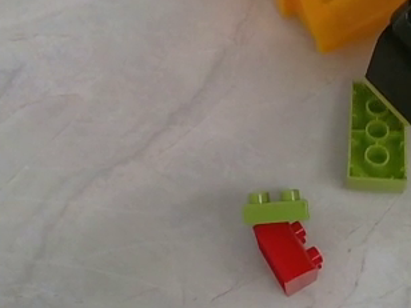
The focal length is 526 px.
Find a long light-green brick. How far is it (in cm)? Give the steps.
Pixel: (375, 135)
Edges: (349, 135), (406, 135)
Size in the image = 406 − 349 = 57 px
True size ≈ 3.2 cm
Distance from the camera = focal length × true size / size in the image = 526 × 3.2 / 57 = 29.5 cm
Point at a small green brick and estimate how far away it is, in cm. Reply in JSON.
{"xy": [275, 207], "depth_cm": 25.0}
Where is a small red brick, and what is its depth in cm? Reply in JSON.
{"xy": [288, 255], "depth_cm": 25.7}
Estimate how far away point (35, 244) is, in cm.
32.6
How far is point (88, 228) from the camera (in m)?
0.33
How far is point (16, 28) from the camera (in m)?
0.41
